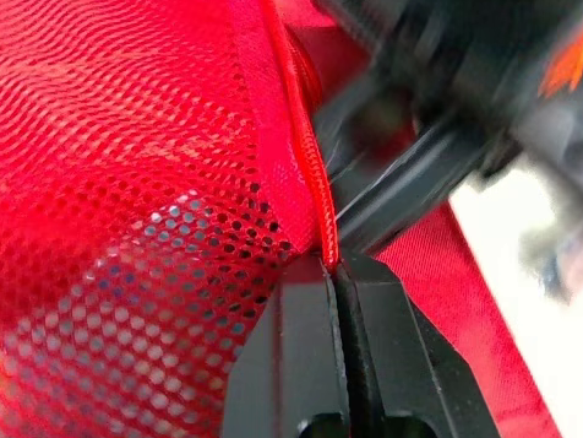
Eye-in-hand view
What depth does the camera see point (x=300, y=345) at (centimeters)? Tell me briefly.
Along the camera's viewing axis, point (x=300, y=345) is 6.5 cm out.
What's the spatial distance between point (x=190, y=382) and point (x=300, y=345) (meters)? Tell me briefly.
A string stretched from point (x=190, y=382) to point (x=300, y=345) would measure 0.041 m.
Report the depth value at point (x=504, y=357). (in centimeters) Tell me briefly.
Point (x=504, y=357) lies at roughly 12.1 cm from the camera.
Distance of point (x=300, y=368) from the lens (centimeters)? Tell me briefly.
Point (x=300, y=368) sits 6.2 cm from the camera.
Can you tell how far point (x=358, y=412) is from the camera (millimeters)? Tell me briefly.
From the lens, point (x=358, y=412) is about 63 mm away.
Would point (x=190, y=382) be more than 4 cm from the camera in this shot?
yes
